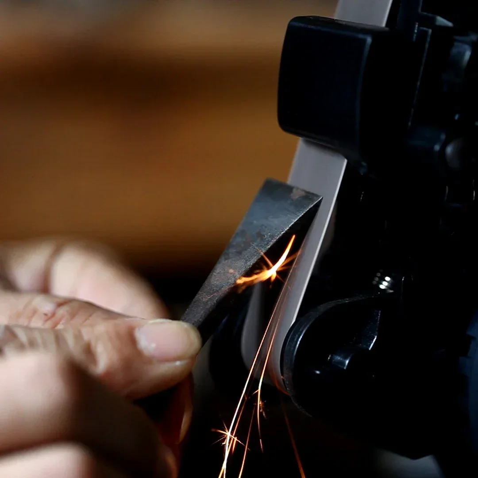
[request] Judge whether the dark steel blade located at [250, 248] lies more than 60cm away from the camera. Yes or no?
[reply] no
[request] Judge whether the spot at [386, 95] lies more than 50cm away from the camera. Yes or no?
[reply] no
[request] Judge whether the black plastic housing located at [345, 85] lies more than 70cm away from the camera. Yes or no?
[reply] no
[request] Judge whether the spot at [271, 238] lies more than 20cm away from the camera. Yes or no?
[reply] yes
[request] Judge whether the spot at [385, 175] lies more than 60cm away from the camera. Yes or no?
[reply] no
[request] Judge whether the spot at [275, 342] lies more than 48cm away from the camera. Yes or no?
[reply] no
